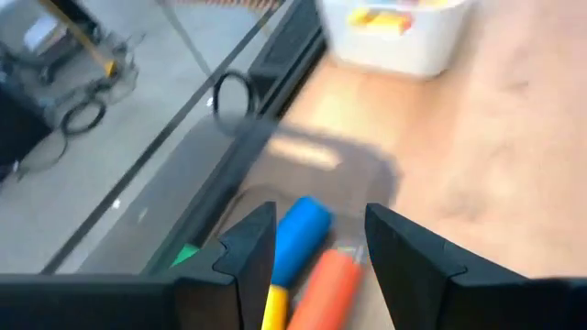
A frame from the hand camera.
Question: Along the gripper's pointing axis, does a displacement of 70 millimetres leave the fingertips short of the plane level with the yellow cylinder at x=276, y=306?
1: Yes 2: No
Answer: 2

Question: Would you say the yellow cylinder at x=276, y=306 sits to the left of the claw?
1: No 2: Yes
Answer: 2

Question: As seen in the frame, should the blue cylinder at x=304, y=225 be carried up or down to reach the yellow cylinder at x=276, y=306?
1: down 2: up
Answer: 1

